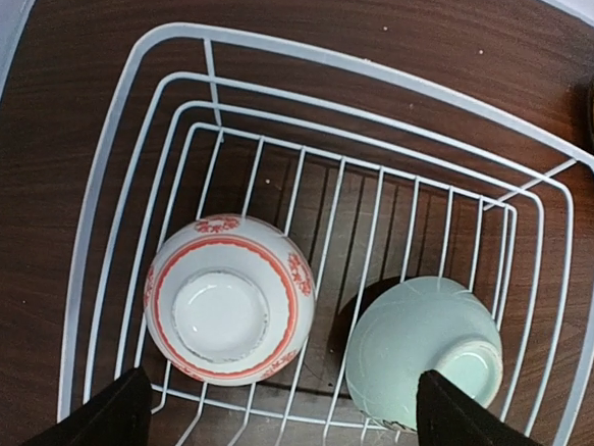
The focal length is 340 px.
Question: To grab the green bowl at (x=423, y=350), should the gripper move toward the right or left side of the image?
Answer: right

Question: The green bowl at (x=423, y=350) would linger in the frame longest under a pan in which direction, left or right?
Answer: right

